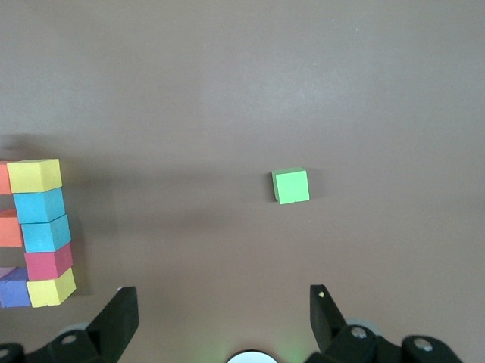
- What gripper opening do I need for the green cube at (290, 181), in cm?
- 6.5cm.
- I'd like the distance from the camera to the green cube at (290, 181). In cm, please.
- 56.4cm.
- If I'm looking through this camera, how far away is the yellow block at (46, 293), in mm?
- 605mm.
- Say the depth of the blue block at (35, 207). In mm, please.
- 567mm.
